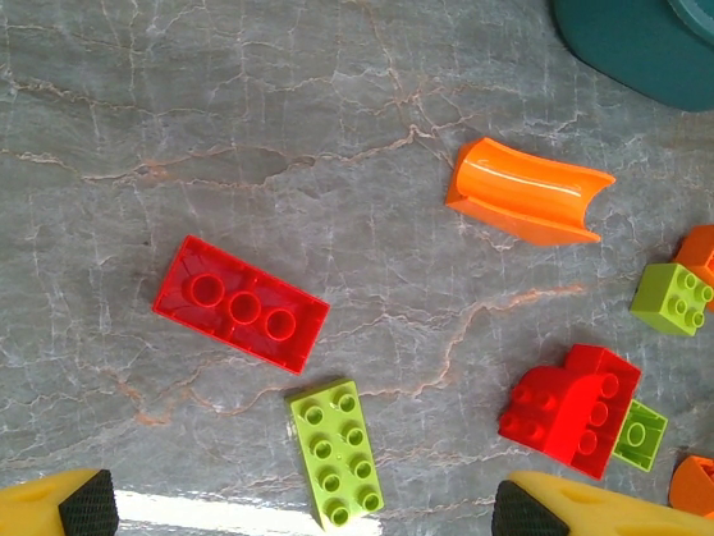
1. After a top-bottom mirror of this image, would the part of the dark teal bin seen at column 653, row 45 sit in the left or right half?
Right
2. If the lime brick seen at column 672, row 297 were moved slightly leftward in the frame, would it get farther from the green brick seen at column 328, row 418 in the image?
No
3. Which side of the lime brick seen at column 672, row 297, left or right as the camera sees it, would you poke so that it slides closer to the green brick seen at column 328, row 418?
Right
4. If the photo were mistakenly rotated 180 degrees and then flipped top-to-bottom, which side of centre would the dark teal bin seen at column 653, row 45 be on, right or left?
Left
